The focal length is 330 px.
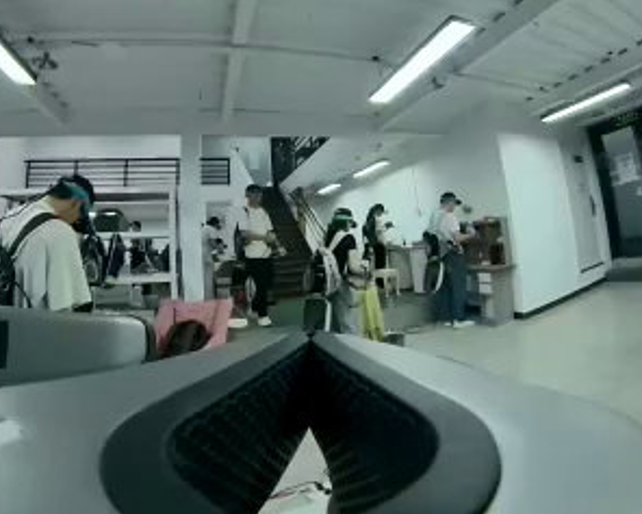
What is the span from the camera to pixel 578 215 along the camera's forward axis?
4297 millimetres

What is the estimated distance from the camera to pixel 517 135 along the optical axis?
3.911 metres

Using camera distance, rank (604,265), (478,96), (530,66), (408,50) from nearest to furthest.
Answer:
(408,50), (530,66), (478,96), (604,265)

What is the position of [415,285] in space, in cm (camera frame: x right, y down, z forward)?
(152.3, 48.6, 531.7)

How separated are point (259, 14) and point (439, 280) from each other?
12.159 ft

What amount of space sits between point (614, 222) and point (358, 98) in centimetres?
482.9

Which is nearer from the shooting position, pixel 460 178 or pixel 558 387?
pixel 558 387

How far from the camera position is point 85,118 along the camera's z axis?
10.200 ft

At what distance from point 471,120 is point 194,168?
12.455ft

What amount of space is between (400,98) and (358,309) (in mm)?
2486

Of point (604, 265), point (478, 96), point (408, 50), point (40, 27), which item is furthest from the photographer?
point (604, 265)

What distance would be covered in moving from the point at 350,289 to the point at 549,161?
3.691 meters

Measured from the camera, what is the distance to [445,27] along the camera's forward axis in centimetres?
162.3

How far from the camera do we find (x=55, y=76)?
225.2 cm

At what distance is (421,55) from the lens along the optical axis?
1938 mm

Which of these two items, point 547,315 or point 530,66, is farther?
point 547,315

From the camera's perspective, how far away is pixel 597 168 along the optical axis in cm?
451.3

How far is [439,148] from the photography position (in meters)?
4.840

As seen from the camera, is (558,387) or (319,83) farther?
(319,83)

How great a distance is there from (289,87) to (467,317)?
12.078 ft

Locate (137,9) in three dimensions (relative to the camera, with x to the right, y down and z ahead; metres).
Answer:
(-1.292, -1.632, 1.644)

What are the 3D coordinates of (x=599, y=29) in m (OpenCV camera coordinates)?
(2.782, -2.026, 2.097)

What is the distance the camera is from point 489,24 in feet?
6.962
